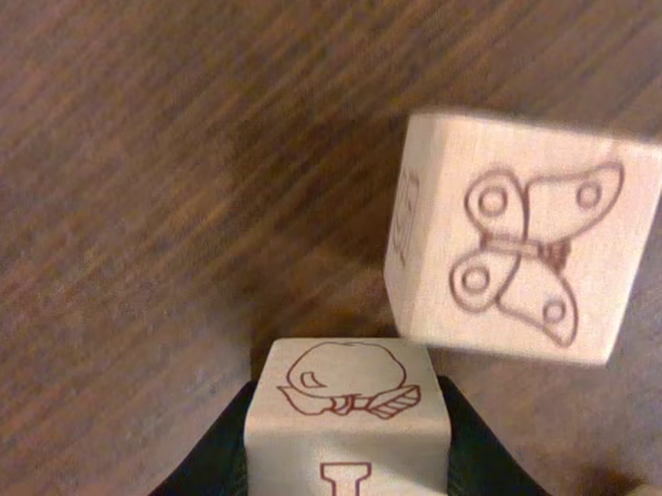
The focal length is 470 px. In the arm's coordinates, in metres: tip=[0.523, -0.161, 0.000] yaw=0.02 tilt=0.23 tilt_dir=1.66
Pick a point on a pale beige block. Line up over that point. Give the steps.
Pale beige block: at (345, 409)
Spot straight below the gripper: (349, 404)
Offset right in the picture ≈ 0.000 m
Offset up in the picture ≈ 0.013 m
Picture right, in the arm's axes = (cos(yaw), sin(yaw)) = (cos(0.02), sin(0.02)) = (1.000, 0.020)
Picture up, in the arm's axes = (-sin(yaw), cos(yaw)) = (-0.020, 1.000)
Move = offset right × picture right + offset up × picture up = 0.000 × (1.000, 0.020) + 0.013 × (-0.020, 1.000) = (0.000, 0.013) m
New position = tip + move = (0.523, -0.161) + (0.000, 0.013) = (0.523, -0.148) m
Length of the move = √(0.000² + 0.013²) = 0.013 m
Already lined up (within 0.02 m)? 0.013 < 0.02, so yes
